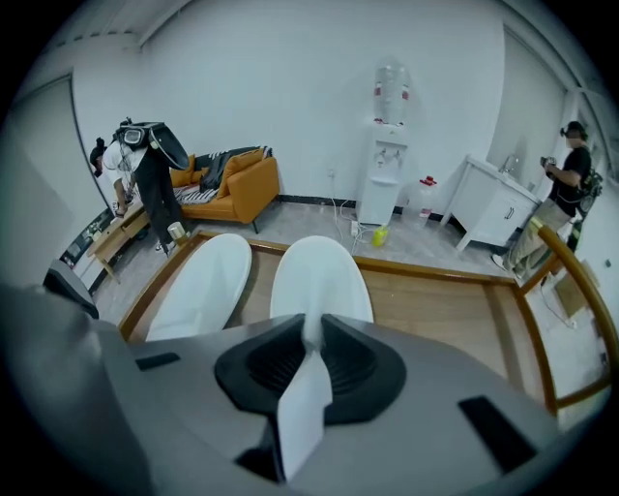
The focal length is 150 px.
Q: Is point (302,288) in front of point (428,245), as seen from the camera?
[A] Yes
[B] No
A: A
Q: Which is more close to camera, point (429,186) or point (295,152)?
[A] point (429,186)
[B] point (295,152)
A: A
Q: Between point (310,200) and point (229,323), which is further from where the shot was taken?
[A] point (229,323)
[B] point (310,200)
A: B
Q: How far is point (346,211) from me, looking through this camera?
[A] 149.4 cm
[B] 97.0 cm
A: A
